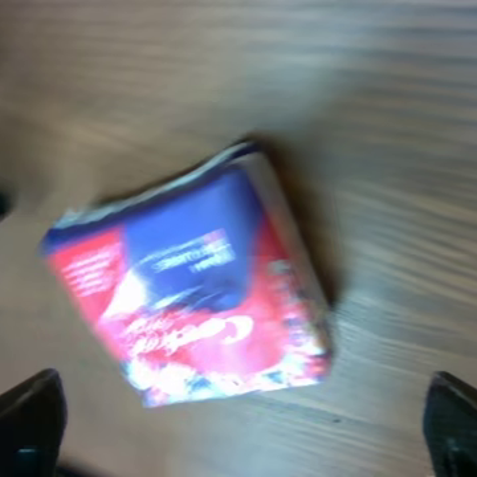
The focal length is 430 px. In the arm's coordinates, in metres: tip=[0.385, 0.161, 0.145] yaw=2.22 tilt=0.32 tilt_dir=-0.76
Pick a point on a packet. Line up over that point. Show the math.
Packet: at (180, 263)
Going straight down, the gripper lands at: (336, 174)
Offset right in the picture ~ -0.065 m
Offset up in the picture ~ -0.036 m
Picture right, in the arm's axes = (cos(yaw), sin(yaw)) = (cos(2.22), sin(2.22)) = (-0.605, 0.797)
Picture up, in the arm's axes = (-sin(yaw), cos(yaw)) = (-0.797, -0.605)
Move = offset right * picture right + offset up * picture up = -0.065 * (-0.605, 0.797) + (-0.036) * (-0.797, -0.605) = (0.068, -0.030) m
Target = tip + move = (0.385, 0.161) + (0.068, -0.030) = (0.453, 0.131) m
Length of the move = sqrt(0.068**2 + (-0.030)**2) = 0.074 m
Lined up before moving (within 0.02 m)? 0.074 >= 0.02, so no
